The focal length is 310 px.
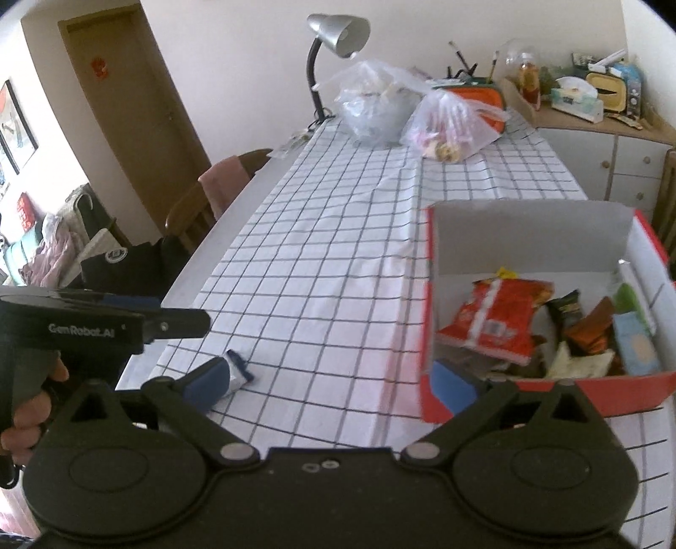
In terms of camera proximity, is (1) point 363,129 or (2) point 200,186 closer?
(1) point 363,129

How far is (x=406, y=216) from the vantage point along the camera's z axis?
49.7cm

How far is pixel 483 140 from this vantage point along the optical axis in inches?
21.23

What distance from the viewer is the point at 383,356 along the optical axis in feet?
1.107

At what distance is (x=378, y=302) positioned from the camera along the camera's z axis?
15.52 inches

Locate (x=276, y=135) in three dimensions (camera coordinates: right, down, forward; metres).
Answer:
(-0.225, -0.614, 1.159)

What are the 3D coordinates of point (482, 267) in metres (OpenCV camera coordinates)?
(0.190, -0.025, 0.367)

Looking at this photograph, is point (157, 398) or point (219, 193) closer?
point (157, 398)

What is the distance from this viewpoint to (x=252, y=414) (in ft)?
1.076

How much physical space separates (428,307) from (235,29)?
1226 mm

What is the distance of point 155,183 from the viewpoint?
209.1 cm

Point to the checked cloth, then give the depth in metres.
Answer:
(338, 262), 0.470 metres

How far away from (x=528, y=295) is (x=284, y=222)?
0.456 m

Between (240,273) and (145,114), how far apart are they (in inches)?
92.38

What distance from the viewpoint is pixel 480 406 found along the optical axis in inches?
2.79

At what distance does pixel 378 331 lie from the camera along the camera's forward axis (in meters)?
0.364

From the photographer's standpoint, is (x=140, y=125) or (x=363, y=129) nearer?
(x=363, y=129)

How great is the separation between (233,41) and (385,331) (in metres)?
1.186
